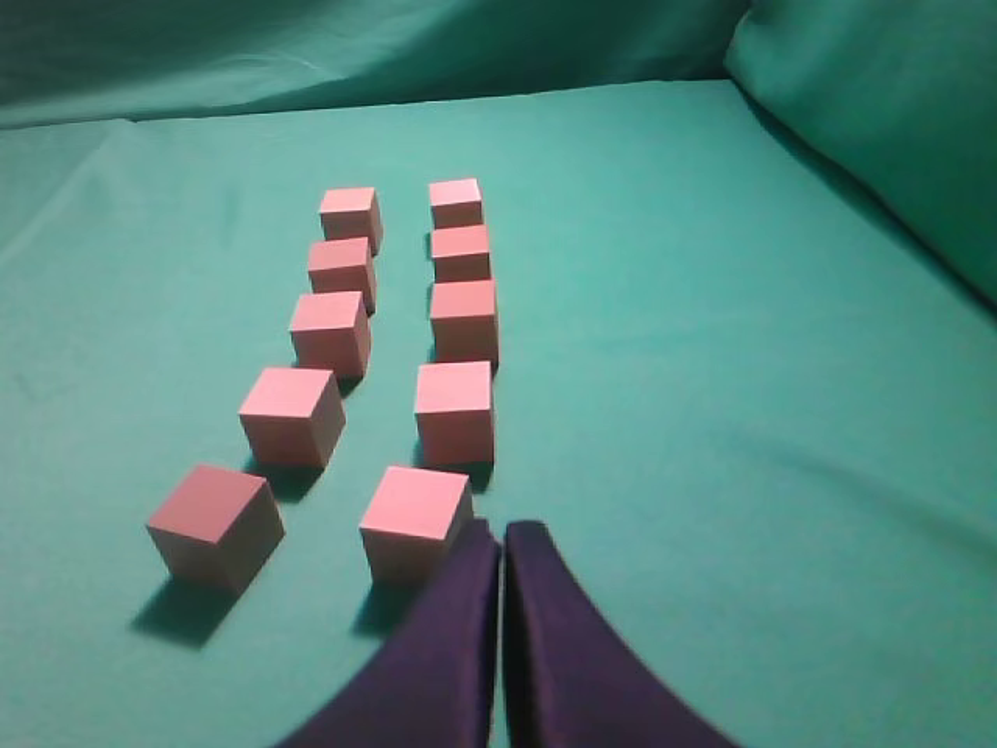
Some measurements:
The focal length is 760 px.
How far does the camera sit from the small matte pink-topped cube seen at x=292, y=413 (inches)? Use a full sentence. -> From the lens, the small matte pink-topped cube seen at x=292, y=413 is about 11.9 in away.
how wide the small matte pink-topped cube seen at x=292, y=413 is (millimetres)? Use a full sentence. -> For the small matte pink-topped cube seen at x=292, y=413, the width is 44 mm.
